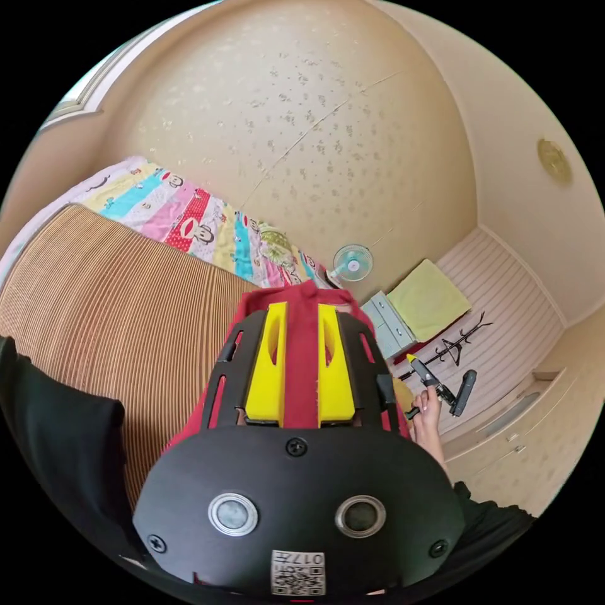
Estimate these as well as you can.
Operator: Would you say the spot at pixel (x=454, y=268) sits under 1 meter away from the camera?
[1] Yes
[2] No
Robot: 2
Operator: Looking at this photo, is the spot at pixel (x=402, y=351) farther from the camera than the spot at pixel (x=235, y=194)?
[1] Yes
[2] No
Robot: 1
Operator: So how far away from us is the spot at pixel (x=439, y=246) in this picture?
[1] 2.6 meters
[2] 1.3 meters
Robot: 1
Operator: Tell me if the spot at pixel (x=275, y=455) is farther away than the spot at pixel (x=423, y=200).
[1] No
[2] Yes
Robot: 1
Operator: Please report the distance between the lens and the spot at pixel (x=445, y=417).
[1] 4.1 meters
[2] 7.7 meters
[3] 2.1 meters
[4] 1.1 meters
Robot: 3
